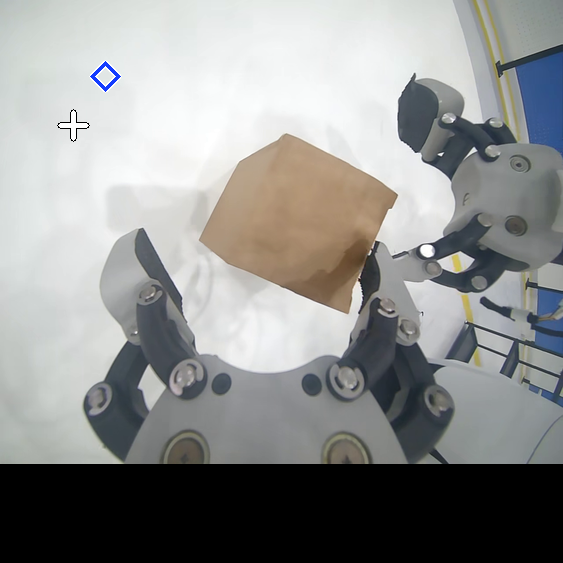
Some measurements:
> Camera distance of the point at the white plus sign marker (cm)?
12.8
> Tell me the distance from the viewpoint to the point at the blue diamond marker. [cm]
13.3
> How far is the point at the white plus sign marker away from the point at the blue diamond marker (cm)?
4.0
